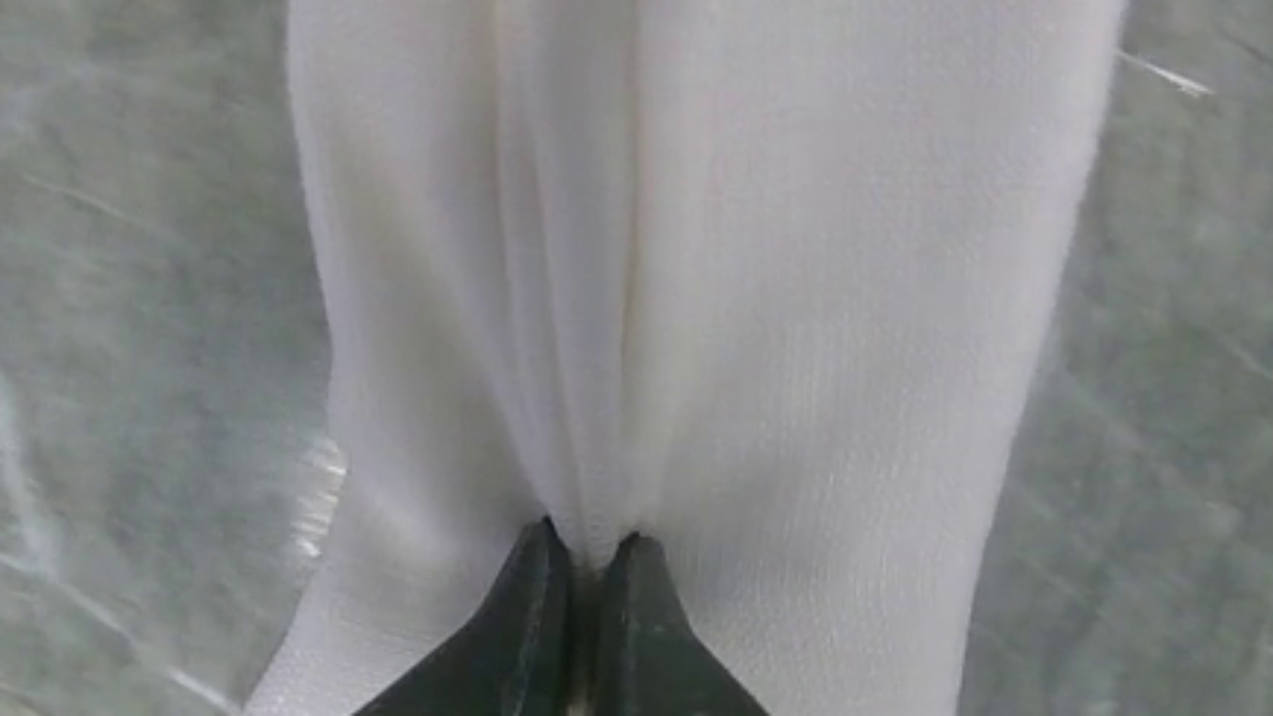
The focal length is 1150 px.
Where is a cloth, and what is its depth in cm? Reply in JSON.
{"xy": [702, 66], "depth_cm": 13.2}
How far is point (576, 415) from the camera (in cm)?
13.9
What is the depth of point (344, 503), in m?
0.152
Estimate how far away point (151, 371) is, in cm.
14.7
